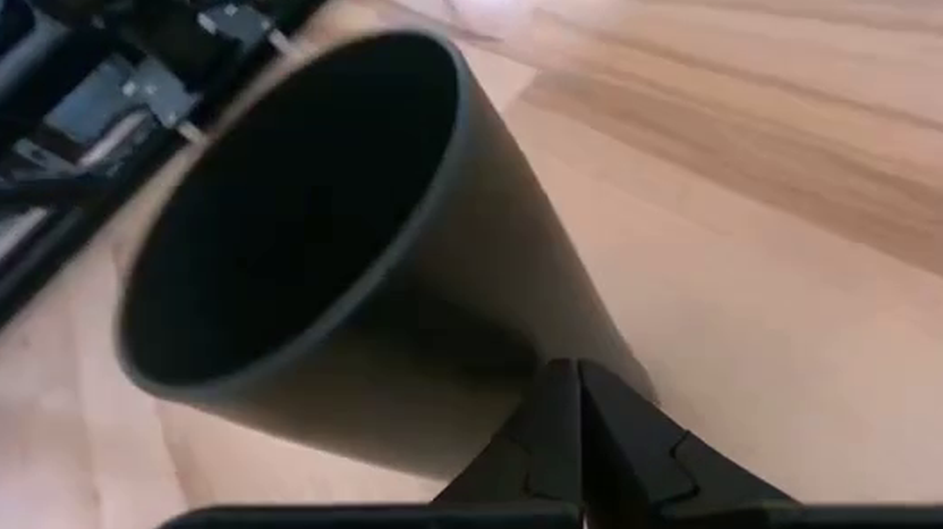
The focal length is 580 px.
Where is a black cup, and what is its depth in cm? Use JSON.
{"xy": [351, 358], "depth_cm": 8.1}
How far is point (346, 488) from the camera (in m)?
0.23
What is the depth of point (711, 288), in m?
0.20
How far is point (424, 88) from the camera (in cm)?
12.2
